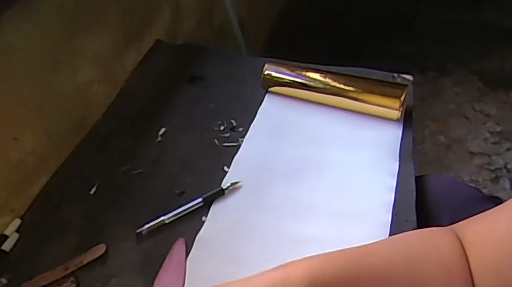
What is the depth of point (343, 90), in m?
0.582
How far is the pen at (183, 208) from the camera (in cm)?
48.3
